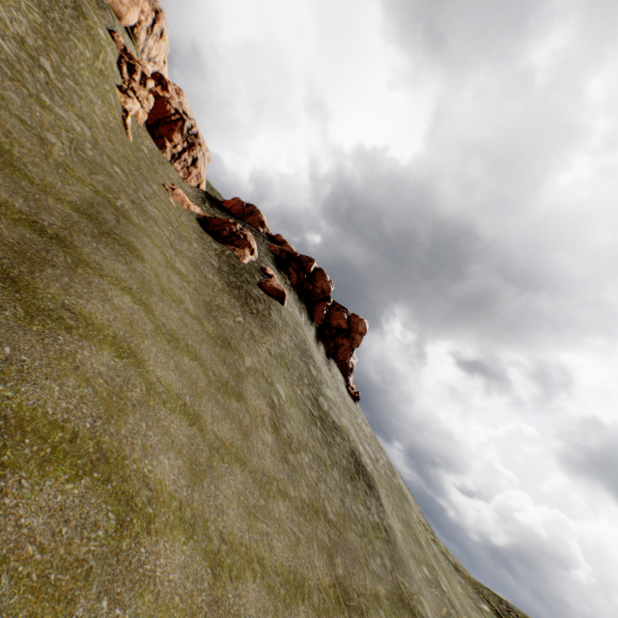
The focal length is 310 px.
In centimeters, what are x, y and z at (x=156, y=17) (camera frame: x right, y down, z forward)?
(-2556, -4893, 5194)

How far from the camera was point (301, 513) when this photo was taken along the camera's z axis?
1338 cm

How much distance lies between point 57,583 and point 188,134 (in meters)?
42.7

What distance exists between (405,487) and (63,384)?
76.1m

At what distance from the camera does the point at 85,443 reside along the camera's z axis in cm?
557

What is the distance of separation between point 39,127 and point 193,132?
28.6m

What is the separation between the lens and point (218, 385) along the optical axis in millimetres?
12805

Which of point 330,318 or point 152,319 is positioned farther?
point 330,318

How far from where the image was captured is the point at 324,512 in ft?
49.5

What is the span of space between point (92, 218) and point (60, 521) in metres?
10.7

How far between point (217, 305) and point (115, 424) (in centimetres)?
1253

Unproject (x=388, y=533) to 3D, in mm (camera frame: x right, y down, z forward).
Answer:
(4955, 13964, 19219)

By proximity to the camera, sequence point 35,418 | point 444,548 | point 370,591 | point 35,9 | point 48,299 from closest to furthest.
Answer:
1. point 35,418
2. point 48,299
3. point 370,591
4. point 35,9
5. point 444,548

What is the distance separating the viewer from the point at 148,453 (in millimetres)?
6809

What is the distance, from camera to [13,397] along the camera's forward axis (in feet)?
16.3

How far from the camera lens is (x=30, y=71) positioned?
48.3 ft

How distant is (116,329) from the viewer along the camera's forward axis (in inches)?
325

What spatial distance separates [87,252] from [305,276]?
2847 centimetres

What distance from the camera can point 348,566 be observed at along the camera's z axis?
1376cm

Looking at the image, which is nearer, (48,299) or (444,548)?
(48,299)

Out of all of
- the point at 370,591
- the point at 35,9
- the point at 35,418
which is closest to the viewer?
the point at 35,418

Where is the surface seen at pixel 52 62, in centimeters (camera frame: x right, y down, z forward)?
(-1420, -1366, 1711)
